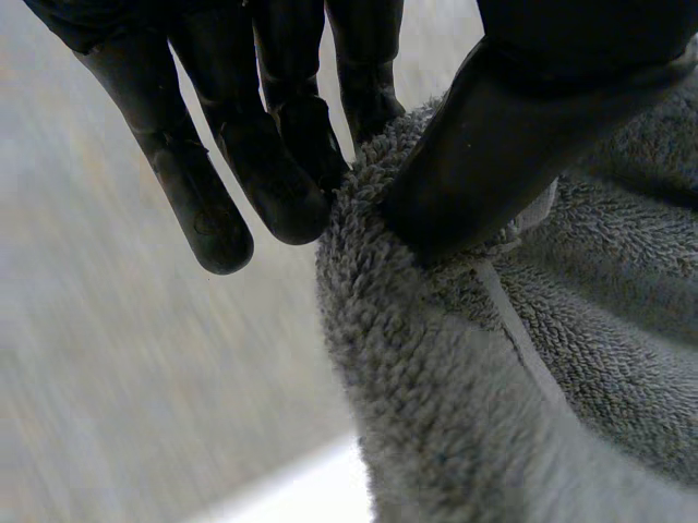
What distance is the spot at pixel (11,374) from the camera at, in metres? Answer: 0.456 meters
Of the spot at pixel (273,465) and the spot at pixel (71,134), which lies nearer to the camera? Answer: the spot at pixel (71,134)
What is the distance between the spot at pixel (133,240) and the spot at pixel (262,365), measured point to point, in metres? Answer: 0.218 meters
